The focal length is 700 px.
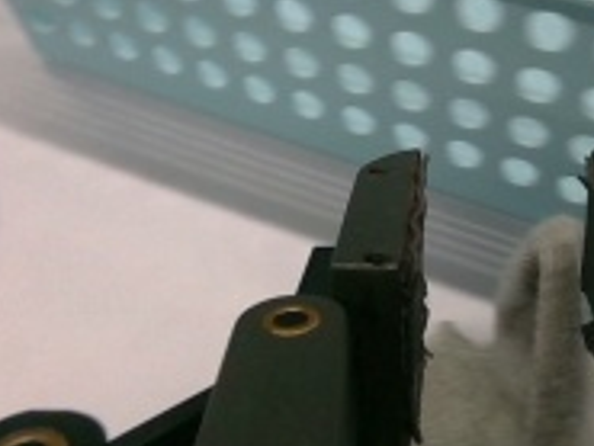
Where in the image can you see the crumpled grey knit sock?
[521,421]

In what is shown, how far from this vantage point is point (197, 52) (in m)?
0.197

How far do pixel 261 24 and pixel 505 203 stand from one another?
0.258 ft

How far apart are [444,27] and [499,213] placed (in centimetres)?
6.4

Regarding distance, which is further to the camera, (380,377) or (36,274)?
(36,274)

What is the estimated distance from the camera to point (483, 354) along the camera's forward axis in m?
0.165

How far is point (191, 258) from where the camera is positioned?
0.636 feet

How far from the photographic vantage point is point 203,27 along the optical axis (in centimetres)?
19.0

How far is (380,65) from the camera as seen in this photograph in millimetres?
164

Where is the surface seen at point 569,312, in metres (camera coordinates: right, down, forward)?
(0.045, 0.015, 0.111)

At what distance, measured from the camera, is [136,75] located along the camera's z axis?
22.2 cm

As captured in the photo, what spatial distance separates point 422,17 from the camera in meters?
0.146

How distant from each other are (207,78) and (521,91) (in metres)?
0.095

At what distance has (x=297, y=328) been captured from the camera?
72mm

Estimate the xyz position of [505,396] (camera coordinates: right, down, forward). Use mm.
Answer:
(48, 40, 158)

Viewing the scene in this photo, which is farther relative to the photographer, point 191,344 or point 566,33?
point 191,344

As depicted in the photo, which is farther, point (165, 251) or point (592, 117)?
point (165, 251)

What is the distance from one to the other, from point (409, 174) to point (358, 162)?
0.104 meters
